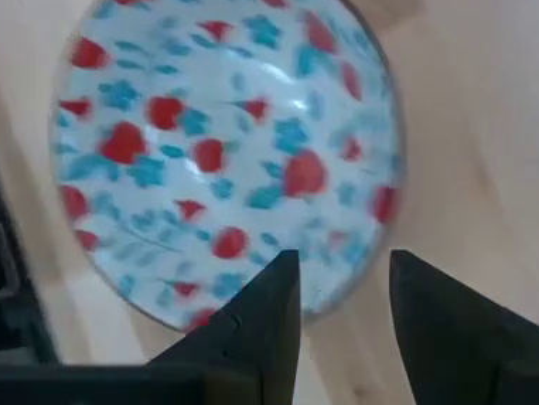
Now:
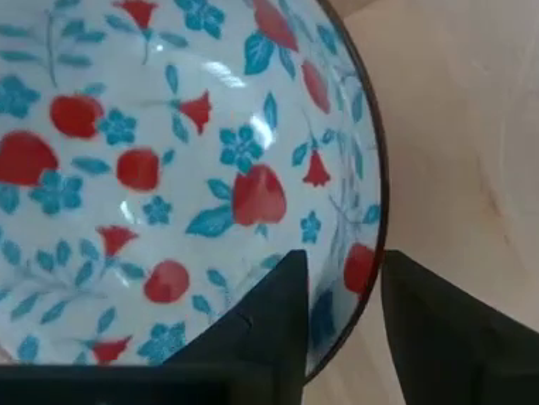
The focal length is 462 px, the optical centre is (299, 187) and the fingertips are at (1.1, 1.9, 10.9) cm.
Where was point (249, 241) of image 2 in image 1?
[295, 209]
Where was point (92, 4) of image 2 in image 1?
[184, 26]
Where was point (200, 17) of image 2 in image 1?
[262, 34]
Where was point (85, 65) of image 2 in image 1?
[174, 73]
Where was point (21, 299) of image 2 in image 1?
[122, 247]
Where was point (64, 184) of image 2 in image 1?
[152, 165]
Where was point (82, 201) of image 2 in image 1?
[165, 179]
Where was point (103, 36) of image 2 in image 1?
[189, 50]
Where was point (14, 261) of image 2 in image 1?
[116, 219]
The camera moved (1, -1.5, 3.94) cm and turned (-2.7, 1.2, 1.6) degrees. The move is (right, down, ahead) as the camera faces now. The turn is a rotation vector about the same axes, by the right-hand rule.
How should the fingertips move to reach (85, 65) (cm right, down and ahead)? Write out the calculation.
Same point in image 1: (174, 73)
Lens distortion: small
With the camera's turn undone = (174, 73) rotated by (2.7, -1.2, -1.6) degrees = (158, 53)
Parallax in x = 158 − 85 = 73 px
Pixels from centre = 158 − 299 = -141 px
Depth = (focal length × move right − pixels from centre × move ahead) ÷ parallax = (462 × 1 − (-141) × 3.94) ÷ 73 = (462 − (-555.54)) ÷ 73 = 1017.54 ÷ 73 = 13.9 cm
Right of the camera = (x − centre x) × depth ÷ focal length = (85 − 299) × 13.9 ÷ 462 = -6.4 cm
Down from the camera = (y − centre y) × depth ÷ focal length = (65 − 187) × 13.9 ÷ 462 = -3.7 cm
From the fingertips = (right, down, depth) − fingertips = (-6.4, -3.7, 13.9) − (1.1, 1.9, 10.9) = (-7.5, -5.6, 3.0) cm
Is that point where the fingertips would close? no
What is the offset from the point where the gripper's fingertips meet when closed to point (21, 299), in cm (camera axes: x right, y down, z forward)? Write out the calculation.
Same point in image 1: (122, 247)
Lens distortion: small
With the camera's turn undone = (122, 247) rotated by (2.7, -1.2, -1.6) degrees = (113, 230)
Parallax in x = 113 − 21 = 92 px
Pixels from centre = 113 − 299 = -186 px
Depth = (focal length × move right − pixels from centre × move ahead) ÷ parallax = (462 × 1 − (-186) × 3.94) ÷ 92 = (462 − (-732.84)) ÷ 92 = 1194.84 ÷ 92 = 13.0 cm
Right of the camera = (x − centre x) × depth ÷ focal length = (21 − 299) × 13.0 ÷ 462 = -7.8 cm
Down from the camera = (y − centre y) × depth ÷ focal length = (299 − 187) × 13.0 ÷ 462 = 3.2 cm
From the fingertips = (right, down, depth) − fingertips = (-7.8, 3.2, 13.0) − (1.1, 1.9, 10.9) = (-8.9, 1.3, 2.1) cm
Is that point where the fingertips would close? no
